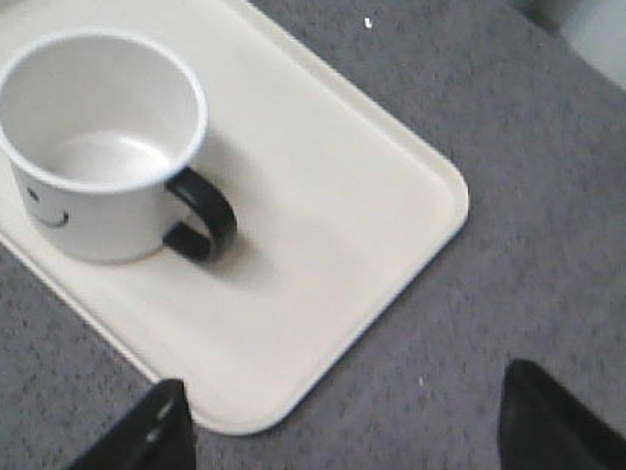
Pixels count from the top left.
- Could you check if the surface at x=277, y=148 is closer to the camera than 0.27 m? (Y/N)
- N
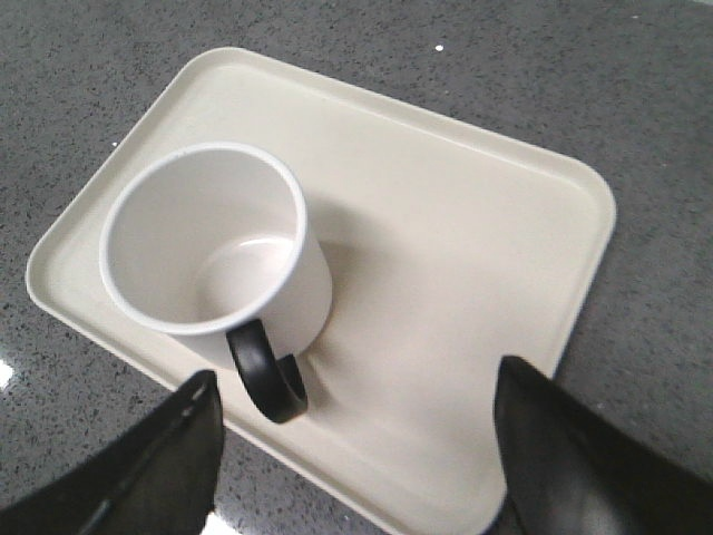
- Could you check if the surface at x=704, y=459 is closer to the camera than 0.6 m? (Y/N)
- Y
